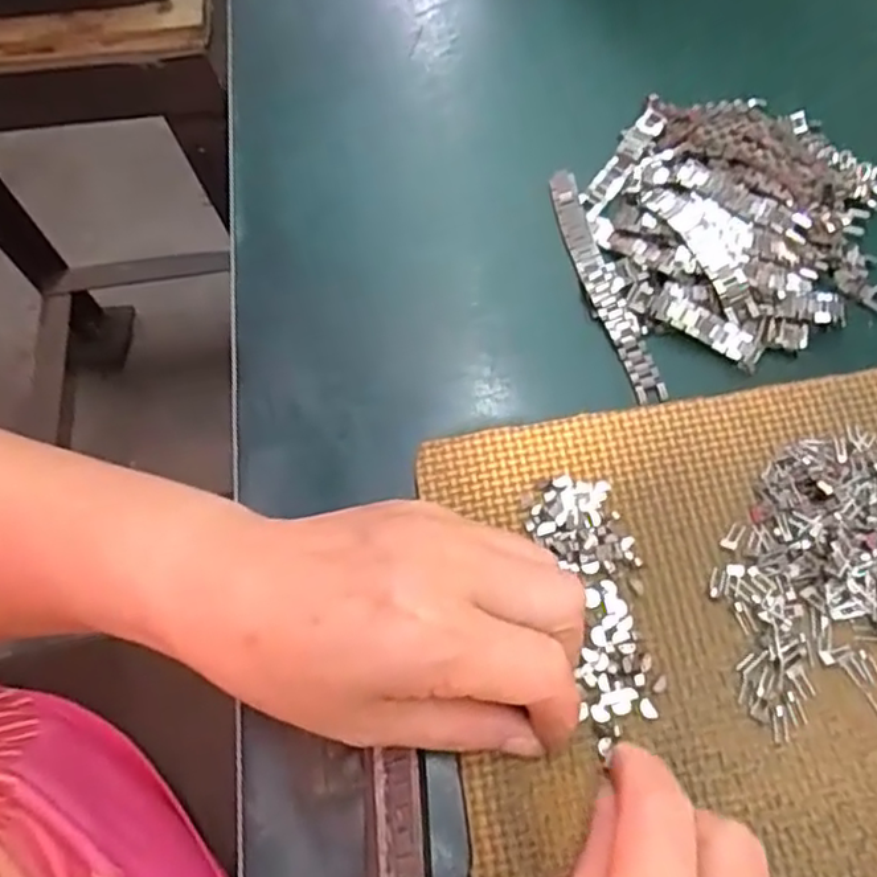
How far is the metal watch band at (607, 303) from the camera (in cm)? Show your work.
Opposite edges: (552, 176), (654, 404)
Actual size: about 11.4 cm
Apparent size = sqrt((654 - 552)^2 + (404 - 176)^2) = 250 px
Focal length: about 800 px
Distance from the camera = focal length * actual size / apparent size = 800 * 11.4 / 250 = 36.5 cm
